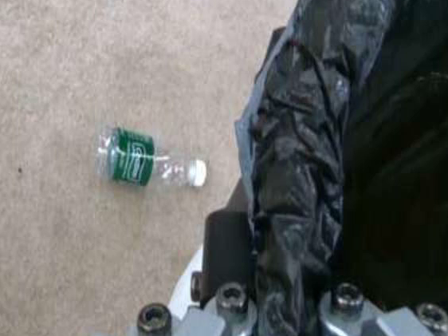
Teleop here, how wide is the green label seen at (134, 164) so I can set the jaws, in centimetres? About 5.0 centimetres.
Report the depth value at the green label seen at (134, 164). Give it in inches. Close to 21.5 inches.
